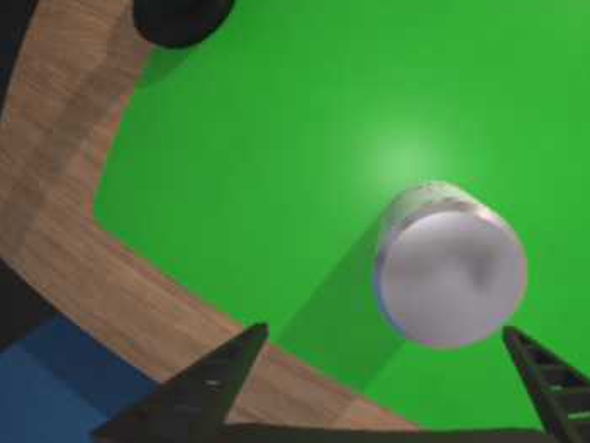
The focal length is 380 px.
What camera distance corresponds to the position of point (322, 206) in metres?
0.28

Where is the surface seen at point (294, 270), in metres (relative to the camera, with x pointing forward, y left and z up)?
(0.294, 0.001, -0.038)

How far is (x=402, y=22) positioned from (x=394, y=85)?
0.158 feet

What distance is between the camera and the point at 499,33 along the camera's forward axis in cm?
22.1

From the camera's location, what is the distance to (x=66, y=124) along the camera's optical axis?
0.33 meters

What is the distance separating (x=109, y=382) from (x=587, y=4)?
80.8 centimetres

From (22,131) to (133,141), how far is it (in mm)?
174

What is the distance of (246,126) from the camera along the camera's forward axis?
0.924ft

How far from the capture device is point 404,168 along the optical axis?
0.847 ft

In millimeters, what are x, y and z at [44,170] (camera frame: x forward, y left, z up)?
(347, 268, 64)

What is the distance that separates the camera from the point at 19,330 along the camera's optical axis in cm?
149.1

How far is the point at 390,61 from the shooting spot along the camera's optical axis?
0.809 feet

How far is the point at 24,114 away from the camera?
0.34 metres
